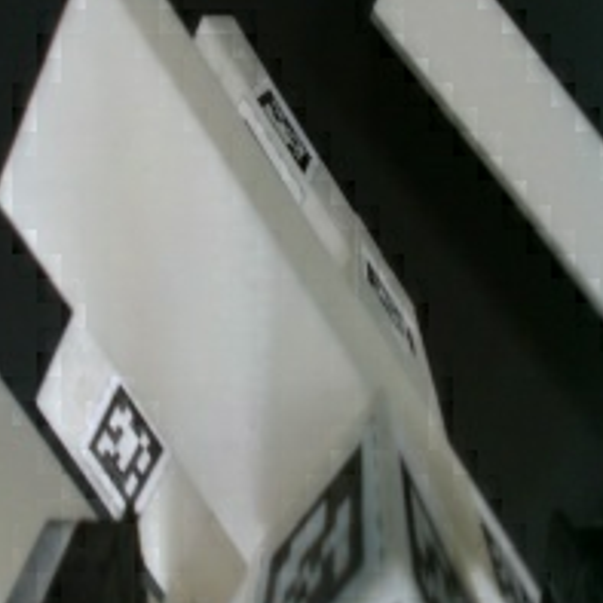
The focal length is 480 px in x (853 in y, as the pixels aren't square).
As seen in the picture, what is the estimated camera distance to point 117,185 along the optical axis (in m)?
0.08

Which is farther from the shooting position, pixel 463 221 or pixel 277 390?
pixel 463 221

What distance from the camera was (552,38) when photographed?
6.48 inches

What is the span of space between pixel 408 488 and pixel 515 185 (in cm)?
9.1

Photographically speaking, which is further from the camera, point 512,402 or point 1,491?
point 512,402

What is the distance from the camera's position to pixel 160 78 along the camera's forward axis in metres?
0.08

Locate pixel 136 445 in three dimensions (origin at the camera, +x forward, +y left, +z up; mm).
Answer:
(168, 57, -28)

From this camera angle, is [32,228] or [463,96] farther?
[463,96]

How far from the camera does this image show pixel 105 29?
3.18 inches

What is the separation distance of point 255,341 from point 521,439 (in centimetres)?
13.9

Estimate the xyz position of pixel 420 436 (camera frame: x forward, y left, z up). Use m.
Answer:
(0.100, -0.025, -0.016)

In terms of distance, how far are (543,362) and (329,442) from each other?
0.418 ft

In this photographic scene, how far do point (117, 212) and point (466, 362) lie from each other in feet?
0.45

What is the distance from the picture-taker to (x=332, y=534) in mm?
70

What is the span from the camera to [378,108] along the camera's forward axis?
0.571 ft

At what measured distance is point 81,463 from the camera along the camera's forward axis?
0.17 metres

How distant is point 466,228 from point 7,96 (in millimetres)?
177

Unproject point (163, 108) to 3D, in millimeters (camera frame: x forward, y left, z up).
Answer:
(82, 23, 18)

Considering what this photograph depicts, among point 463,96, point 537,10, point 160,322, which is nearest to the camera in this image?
point 160,322

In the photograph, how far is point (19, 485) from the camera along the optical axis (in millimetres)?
113

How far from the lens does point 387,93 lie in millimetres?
173

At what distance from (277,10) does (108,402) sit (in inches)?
3.81

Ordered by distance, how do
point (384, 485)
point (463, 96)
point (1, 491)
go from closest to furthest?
point (384, 485)
point (1, 491)
point (463, 96)
